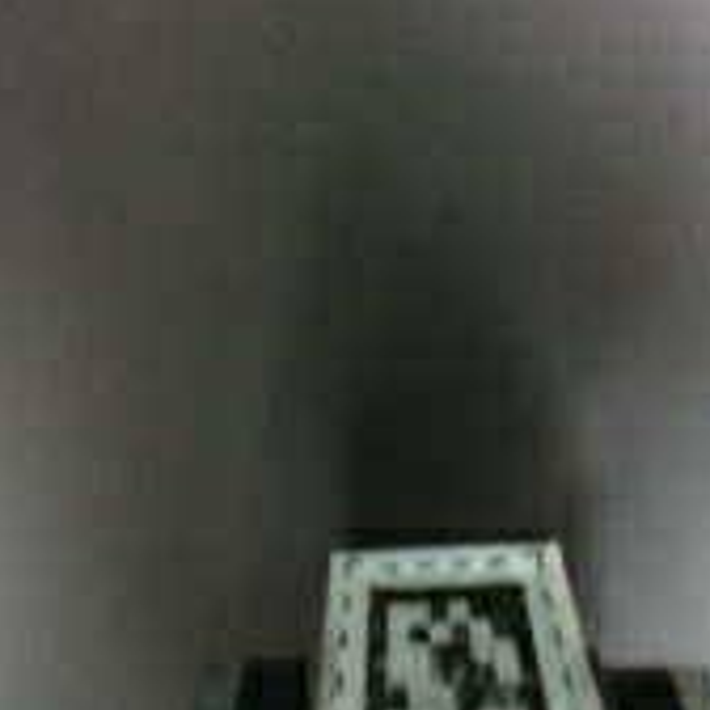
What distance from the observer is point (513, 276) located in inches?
3.31

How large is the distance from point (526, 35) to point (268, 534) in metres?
0.051

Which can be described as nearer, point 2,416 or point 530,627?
point 530,627

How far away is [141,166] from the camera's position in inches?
3.41

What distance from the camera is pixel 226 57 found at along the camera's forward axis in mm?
83

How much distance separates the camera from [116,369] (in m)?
0.092

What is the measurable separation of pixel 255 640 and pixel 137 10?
0.164 feet

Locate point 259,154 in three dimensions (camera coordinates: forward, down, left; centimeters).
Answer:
(8.5, -1.4, 1.2)

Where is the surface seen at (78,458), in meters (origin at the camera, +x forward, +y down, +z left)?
(0.095, 0.008, 0.038)

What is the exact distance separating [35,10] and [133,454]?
34 millimetres

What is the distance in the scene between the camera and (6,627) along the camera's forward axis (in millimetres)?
101

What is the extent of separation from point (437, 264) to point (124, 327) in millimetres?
42

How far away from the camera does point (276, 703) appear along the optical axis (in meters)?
0.074

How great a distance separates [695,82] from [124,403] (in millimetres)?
76

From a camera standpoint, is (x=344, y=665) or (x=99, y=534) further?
(x=99, y=534)

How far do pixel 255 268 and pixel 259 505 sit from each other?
19 mm

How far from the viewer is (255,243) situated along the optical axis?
8.7cm

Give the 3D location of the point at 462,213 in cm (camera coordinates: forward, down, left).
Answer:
(8.3, -1.0, -1.4)

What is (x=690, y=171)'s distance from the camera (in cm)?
7.9

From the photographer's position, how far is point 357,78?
82 millimetres
